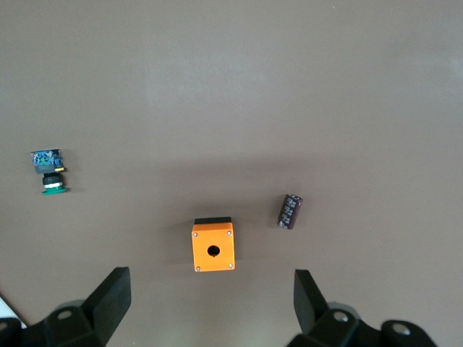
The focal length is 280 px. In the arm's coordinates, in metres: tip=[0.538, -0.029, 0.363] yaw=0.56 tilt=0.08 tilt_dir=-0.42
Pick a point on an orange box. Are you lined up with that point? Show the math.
Orange box: at (213, 234)
Going straight down, the gripper lands at: (217, 171)
Offset right in the image ≈ -0.009 m
Offset up in the image ≈ -0.101 m
Image right, in the arm's axes = (cos(yaw), sin(yaw)) = (cos(0.56), sin(0.56)) = (0.847, 0.531)
Image up, in the arm's axes = (-sin(yaw), cos(yaw)) = (-0.531, 0.847)
Move = offset right × image right + offset up × image up = -0.009 × (0.847, 0.531) + (-0.101) × (-0.531, 0.847) = (0.046, -0.090) m
Goal = tip + move = (0.538, -0.029) + (0.046, -0.090) = (0.584, -0.119) m
Distance to move = √(0.046² + (-0.090)²) = 0.101 m
Lined up (within 0.02 m)? 0.101 ≥ 0.02, so no
